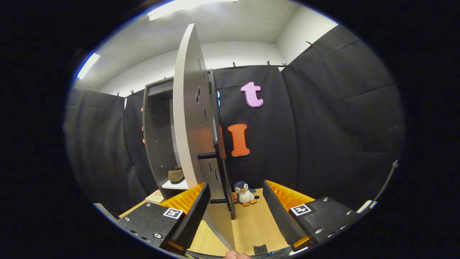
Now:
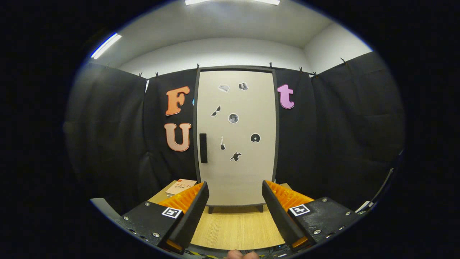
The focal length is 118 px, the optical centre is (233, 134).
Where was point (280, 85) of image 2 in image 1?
[245, 83]
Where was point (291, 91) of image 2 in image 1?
[258, 88]
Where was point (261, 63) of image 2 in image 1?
[227, 65]
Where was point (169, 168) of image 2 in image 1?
[154, 179]
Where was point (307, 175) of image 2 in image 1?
[294, 176]
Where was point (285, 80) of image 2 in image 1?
[251, 77]
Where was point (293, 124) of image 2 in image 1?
[265, 122]
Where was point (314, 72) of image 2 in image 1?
[284, 64]
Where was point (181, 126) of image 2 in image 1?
hidden
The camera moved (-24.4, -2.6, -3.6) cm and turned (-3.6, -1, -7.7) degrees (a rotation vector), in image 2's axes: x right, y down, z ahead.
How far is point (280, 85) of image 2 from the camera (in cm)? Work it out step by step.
Same point in image 1: (245, 83)
Lens distortion: too large to triangulate
Depth: about 94.8 cm
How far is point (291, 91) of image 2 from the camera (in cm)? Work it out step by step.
Same point in image 1: (258, 88)
Lens distortion: too large to triangulate
Depth: about 94.5 cm
